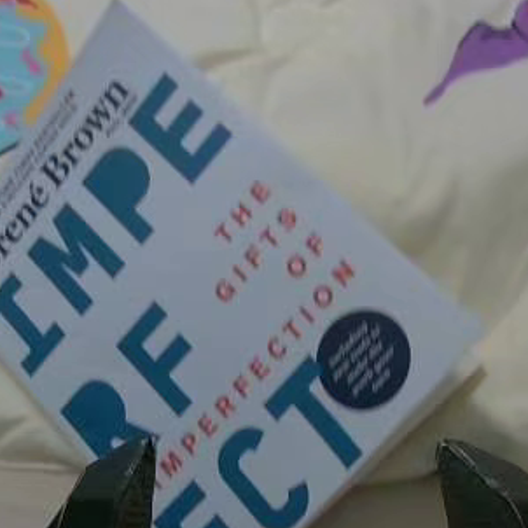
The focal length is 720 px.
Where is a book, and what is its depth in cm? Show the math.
Location: (172, 284)
Endpoints: (65, 434), (304, 169)
Size in pixels = √((304 − 65)² + (434 − 169)²) = 357 px
Physical size ≈ 13.7 cm
Distance = focal length × physical size ÷ size in pixels = 720 × 13.7 ÷ 357 = 27.6 cm
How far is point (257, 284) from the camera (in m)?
0.257
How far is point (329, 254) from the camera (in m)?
0.247
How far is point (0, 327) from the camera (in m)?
0.297
